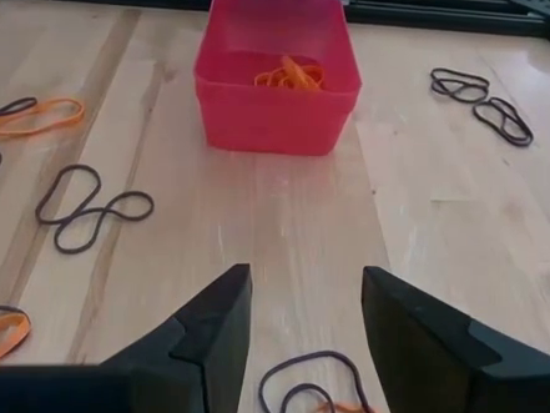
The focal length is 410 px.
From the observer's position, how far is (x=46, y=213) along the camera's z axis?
28.0 centimetres

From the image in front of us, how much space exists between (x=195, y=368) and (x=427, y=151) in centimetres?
35.1

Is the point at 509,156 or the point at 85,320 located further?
the point at 509,156

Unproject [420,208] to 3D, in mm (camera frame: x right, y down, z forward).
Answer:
(114, 2, 318)

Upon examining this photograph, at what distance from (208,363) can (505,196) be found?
34.3 centimetres

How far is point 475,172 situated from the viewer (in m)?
0.353

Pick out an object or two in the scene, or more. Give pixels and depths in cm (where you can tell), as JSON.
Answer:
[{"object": "red basket", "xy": [275, 99], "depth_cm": 30.0}, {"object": "dark band", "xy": [312, 392]}]

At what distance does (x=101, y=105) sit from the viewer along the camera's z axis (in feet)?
1.199

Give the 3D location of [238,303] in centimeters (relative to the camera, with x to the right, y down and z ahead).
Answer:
(-0.8, 2.0, 8.4)

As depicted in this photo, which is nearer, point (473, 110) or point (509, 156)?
point (509, 156)

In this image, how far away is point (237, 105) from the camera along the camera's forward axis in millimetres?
305

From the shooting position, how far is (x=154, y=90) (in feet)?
1.272

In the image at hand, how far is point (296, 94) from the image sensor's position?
296 mm

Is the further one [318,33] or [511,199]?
[318,33]

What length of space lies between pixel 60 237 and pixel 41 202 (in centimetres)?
3.7

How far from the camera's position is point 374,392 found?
221mm

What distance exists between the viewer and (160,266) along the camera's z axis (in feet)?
0.858

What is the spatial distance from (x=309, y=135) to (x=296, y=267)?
11.4 centimetres
